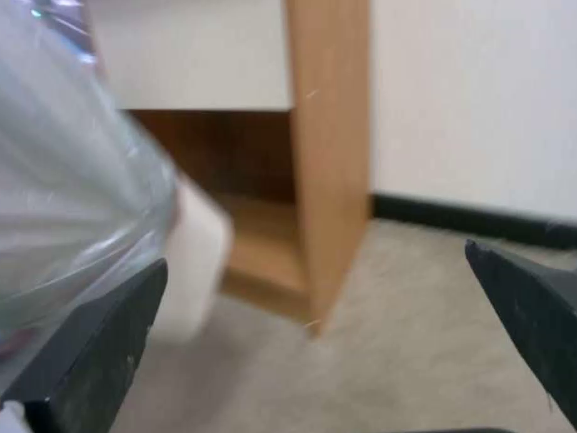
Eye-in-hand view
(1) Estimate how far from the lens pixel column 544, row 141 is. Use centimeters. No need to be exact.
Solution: 56 cm.
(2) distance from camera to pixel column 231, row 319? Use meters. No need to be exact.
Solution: 0.54 m.
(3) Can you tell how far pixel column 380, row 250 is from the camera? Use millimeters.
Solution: 632 mm.
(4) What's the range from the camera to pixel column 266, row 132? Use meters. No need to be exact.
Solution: 0.79 m.
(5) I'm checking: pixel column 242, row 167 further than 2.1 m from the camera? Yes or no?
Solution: No.
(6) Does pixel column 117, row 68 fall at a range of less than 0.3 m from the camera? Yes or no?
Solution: No.
